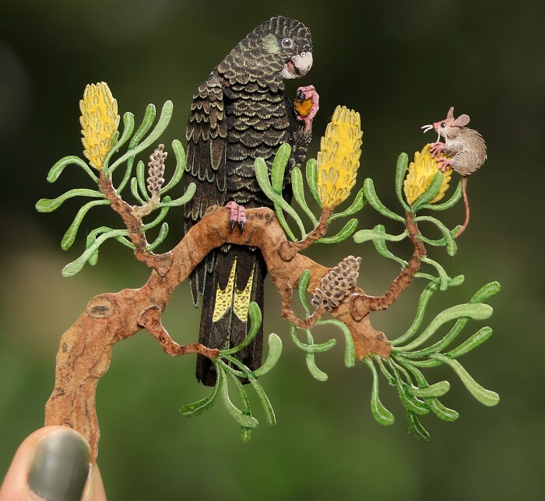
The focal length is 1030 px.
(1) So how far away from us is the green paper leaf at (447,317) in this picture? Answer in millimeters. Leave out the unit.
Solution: 207
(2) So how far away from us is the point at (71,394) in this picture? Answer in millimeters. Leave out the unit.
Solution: 206
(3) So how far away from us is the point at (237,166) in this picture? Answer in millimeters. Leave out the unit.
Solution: 216
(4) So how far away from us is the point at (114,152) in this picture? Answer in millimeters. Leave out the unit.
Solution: 211
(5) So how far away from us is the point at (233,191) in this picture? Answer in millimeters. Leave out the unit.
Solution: 216
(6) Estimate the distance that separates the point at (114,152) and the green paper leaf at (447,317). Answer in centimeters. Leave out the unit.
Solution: 7.6
